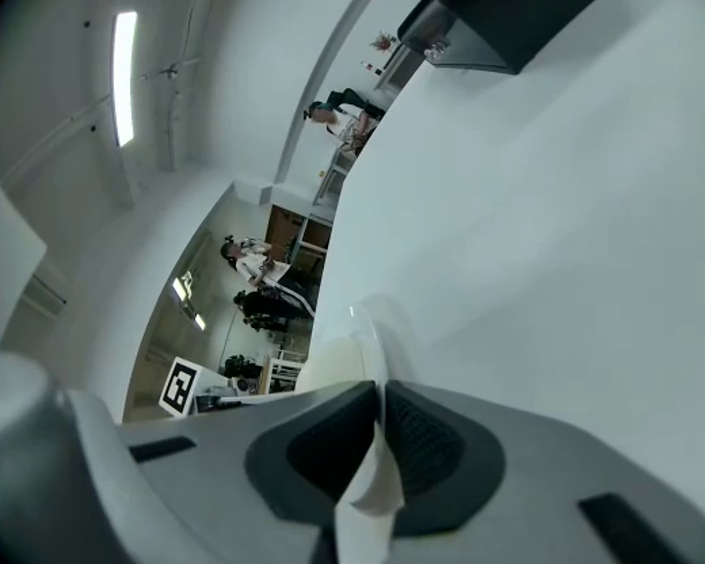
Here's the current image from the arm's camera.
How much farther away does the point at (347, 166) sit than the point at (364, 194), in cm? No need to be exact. 271cm
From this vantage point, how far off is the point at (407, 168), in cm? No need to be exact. 20cm
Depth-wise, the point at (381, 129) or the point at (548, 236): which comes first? The point at (548, 236)
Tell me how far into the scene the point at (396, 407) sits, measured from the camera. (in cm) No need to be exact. 9cm
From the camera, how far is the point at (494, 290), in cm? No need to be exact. 7cm
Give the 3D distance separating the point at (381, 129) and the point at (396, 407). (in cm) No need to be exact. 50cm
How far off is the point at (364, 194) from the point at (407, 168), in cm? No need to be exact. 14cm
